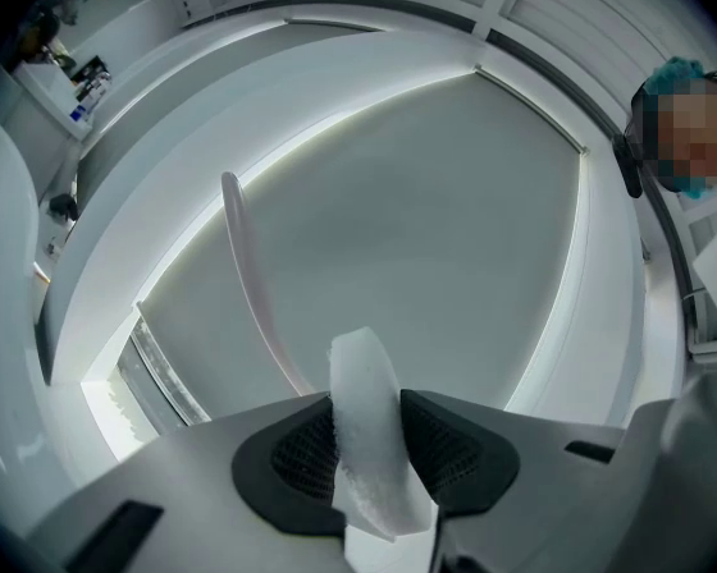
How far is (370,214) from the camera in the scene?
412mm

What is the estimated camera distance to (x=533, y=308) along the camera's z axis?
1.246 feet

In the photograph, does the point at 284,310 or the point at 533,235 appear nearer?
the point at 284,310

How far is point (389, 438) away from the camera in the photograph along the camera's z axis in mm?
77

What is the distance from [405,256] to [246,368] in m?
0.385

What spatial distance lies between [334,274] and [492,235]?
1.304 ft

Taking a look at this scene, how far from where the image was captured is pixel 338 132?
18.70 inches

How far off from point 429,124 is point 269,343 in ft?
2.525

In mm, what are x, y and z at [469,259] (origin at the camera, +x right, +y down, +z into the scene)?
(250, -66, 399)

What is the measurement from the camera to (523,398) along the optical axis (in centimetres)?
31.1

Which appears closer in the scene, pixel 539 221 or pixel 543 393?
pixel 543 393

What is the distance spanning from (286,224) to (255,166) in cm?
20.4

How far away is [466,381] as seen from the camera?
0.335m

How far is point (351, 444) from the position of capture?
7.5 centimetres

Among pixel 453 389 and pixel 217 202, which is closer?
pixel 453 389

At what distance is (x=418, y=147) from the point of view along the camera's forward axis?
47.6 centimetres

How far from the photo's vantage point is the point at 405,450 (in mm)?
76

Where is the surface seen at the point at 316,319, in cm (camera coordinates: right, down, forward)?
(-7.8, 6.0, 35.5)

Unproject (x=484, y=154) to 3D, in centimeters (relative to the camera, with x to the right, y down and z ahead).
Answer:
(40.4, -44.6, 49.9)

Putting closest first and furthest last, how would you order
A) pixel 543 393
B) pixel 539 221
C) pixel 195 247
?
1. pixel 543 393
2. pixel 195 247
3. pixel 539 221

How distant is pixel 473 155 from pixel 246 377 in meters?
0.836

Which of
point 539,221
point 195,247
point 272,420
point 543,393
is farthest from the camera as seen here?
point 539,221

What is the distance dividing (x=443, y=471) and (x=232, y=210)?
20.67 inches
